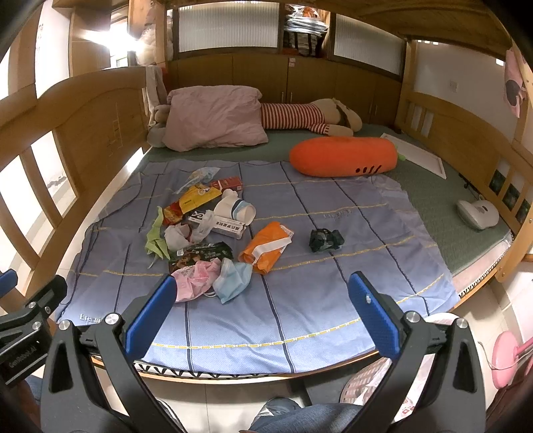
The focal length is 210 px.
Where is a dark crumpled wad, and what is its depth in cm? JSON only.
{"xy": [324, 240], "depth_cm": 42.4}
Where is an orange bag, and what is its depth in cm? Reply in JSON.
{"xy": [265, 246], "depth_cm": 40.1}
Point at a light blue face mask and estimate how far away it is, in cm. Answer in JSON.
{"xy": [233, 280], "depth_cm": 35.1}
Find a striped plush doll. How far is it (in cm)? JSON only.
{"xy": [309, 117], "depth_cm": 106.8}
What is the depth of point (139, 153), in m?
0.844
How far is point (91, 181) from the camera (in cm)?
49.3
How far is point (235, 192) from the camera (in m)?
0.569
